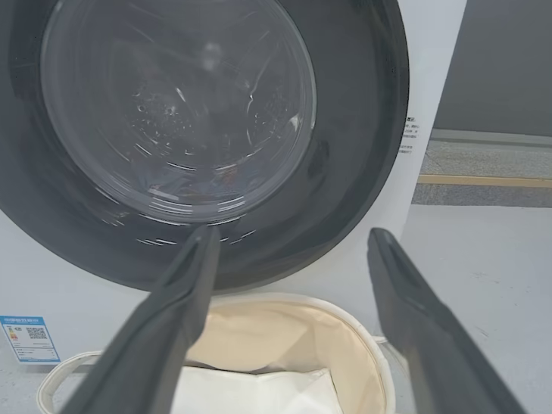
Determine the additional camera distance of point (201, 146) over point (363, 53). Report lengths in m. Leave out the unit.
0.125
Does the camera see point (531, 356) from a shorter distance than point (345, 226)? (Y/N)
N
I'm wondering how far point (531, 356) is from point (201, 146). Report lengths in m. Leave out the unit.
0.855
